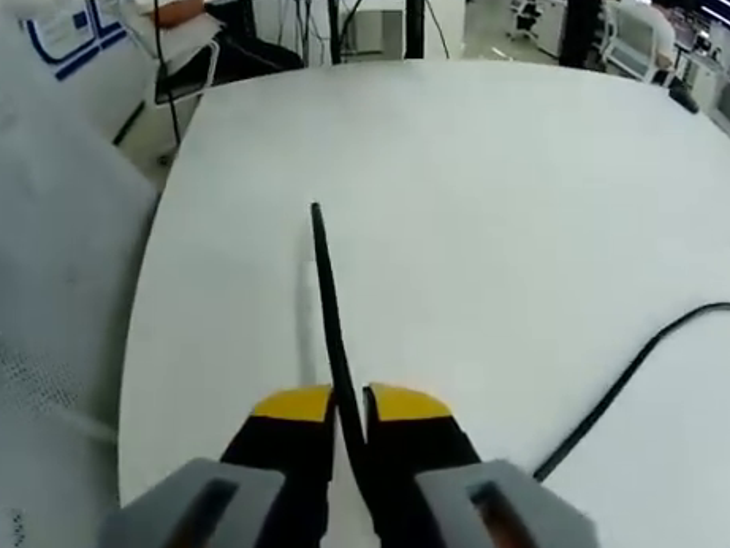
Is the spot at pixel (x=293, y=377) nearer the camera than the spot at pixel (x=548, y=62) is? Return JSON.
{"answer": true}
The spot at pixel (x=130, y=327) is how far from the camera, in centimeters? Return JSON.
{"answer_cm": 16.5}
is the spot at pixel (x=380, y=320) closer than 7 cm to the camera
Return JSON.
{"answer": false}
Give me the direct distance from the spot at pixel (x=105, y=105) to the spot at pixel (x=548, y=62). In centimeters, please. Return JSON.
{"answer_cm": 414.5}
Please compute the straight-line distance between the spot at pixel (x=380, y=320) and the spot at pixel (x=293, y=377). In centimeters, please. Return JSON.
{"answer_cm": 5.3}
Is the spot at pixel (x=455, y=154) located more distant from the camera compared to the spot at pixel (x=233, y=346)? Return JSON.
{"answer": true}
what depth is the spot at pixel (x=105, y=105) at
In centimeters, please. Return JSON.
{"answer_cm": 159.6}
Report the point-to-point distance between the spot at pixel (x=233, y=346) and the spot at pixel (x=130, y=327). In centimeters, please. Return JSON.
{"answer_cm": 7.3}
